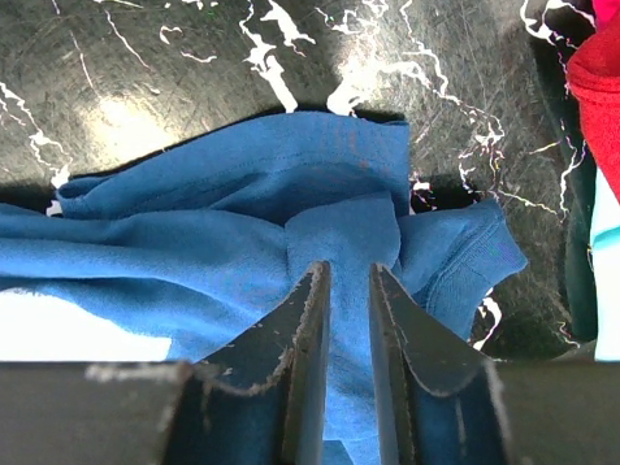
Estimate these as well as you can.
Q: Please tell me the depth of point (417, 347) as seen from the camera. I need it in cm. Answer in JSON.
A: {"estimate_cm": 8.5}
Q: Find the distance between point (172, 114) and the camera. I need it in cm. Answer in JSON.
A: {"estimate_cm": 21.9}
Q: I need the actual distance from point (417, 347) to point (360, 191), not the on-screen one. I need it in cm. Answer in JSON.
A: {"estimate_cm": 14.8}
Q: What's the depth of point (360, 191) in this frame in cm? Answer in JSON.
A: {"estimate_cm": 22.8}
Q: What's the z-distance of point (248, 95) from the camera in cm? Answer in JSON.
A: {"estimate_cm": 21.6}
